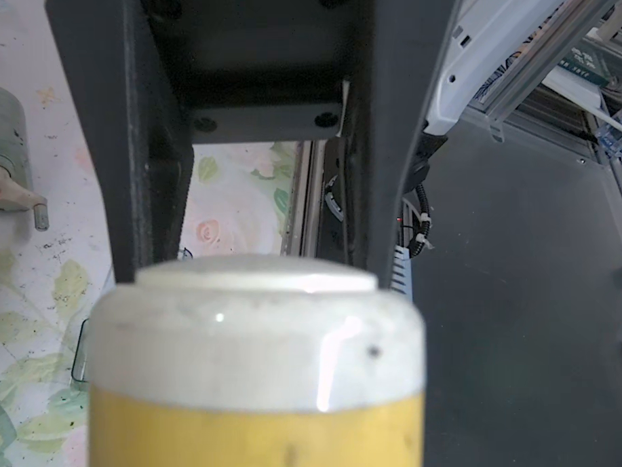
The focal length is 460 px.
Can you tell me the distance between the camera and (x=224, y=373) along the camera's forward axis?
0.047 meters

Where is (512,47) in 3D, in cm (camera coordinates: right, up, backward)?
(15.5, 13.5, -40.2)

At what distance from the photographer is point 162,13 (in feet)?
0.366

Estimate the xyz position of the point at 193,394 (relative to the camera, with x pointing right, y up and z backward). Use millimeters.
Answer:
(-13, -16, -47)

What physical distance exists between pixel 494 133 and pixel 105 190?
0.787 m

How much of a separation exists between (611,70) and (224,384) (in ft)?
3.902

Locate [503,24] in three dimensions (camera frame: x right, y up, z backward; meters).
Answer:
(0.142, 0.145, -0.386)

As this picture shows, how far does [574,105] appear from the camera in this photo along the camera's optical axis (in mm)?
954

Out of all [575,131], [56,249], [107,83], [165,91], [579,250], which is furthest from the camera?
[575,131]

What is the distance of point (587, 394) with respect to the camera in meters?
0.564

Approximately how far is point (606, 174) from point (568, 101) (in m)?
0.163

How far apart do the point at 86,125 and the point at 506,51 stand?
38.2 cm

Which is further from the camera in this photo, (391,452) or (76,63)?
(76,63)

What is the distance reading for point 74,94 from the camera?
0.319ft

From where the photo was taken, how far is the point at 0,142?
1.095ft

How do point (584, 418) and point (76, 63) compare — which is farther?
point (584, 418)

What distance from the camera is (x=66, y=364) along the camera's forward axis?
1.130 feet

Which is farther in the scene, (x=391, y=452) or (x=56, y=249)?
(x=56, y=249)

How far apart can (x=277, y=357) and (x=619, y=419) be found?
656 mm

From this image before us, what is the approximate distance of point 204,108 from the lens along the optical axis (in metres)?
0.139

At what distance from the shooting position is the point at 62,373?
13.37 inches

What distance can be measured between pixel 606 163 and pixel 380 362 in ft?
3.200

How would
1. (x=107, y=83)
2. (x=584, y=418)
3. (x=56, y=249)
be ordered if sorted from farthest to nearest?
(x=584, y=418), (x=56, y=249), (x=107, y=83)
